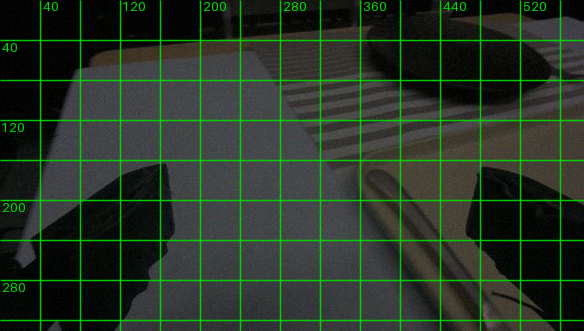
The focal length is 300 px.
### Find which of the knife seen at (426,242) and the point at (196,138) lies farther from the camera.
point at (196,138)

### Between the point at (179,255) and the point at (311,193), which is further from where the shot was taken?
point at (311,193)

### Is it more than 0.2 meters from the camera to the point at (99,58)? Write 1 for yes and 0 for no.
1

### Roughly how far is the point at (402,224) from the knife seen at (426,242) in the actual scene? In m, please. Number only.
0.018

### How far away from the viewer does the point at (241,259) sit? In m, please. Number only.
0.178

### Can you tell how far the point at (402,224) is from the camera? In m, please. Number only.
0.195

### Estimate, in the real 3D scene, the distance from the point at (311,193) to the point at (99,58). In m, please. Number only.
0.372

